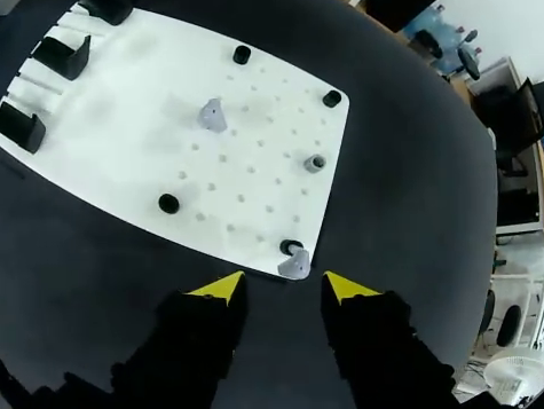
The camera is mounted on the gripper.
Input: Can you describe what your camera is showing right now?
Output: My gripper is over a dark table holding a white board with small holes, black cylindrical pegs and a couple of pale grey pieces, with a cluttered room beyond.
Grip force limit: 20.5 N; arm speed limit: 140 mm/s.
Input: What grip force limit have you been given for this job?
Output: 20.5 N
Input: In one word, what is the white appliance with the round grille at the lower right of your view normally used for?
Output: Cooling
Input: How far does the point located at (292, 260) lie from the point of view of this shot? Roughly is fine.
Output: 13 cm
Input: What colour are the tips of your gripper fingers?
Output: Yellow
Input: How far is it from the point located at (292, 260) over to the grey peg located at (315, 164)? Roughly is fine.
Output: 7 cm
